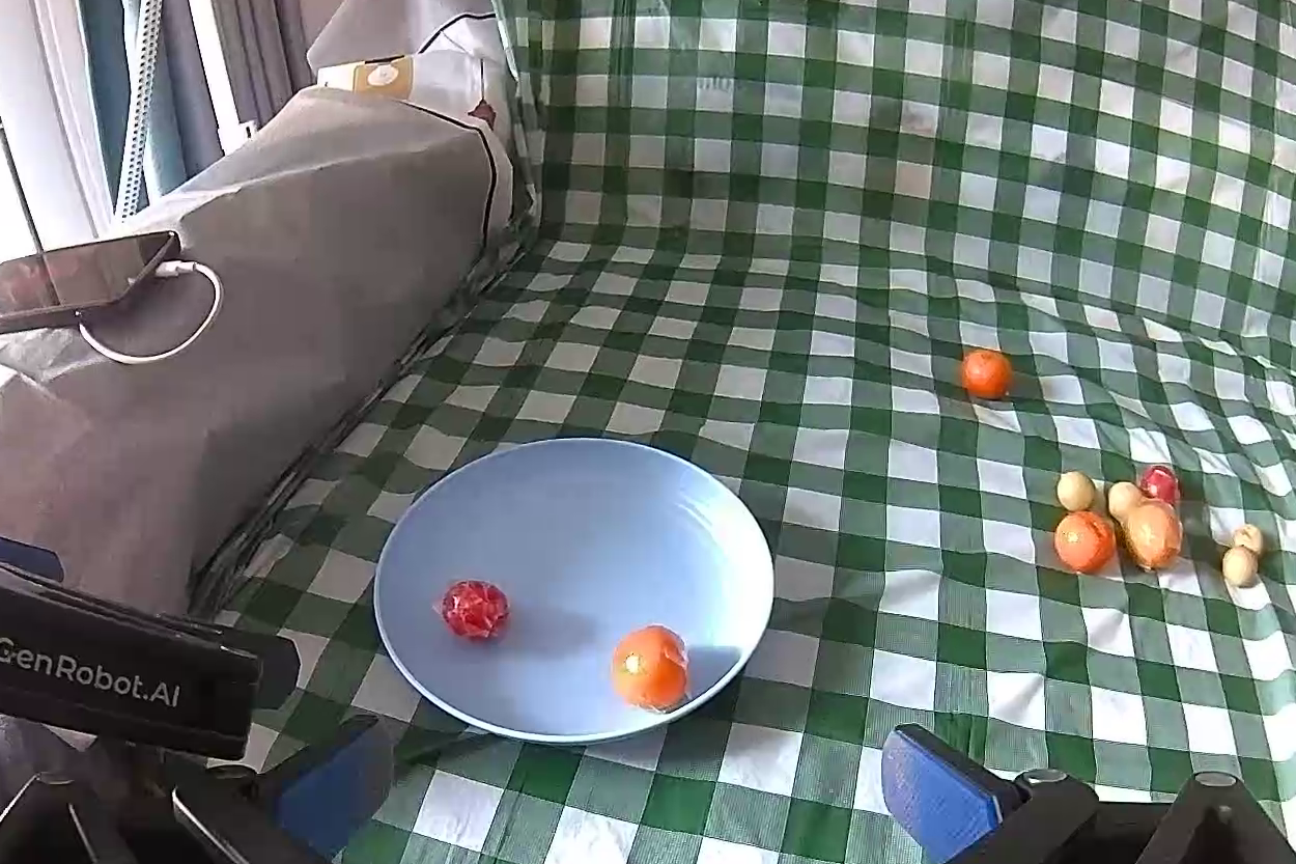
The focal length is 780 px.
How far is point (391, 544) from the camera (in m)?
0.379
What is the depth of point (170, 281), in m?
0.338
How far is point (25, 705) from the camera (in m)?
0.101
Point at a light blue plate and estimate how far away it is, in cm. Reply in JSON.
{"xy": [597, 540], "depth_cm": 40.8}
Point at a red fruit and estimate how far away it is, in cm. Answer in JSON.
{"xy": [477, 611], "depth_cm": 35.3}
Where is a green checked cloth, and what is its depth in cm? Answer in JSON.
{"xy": [851, 119], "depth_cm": 57.6}
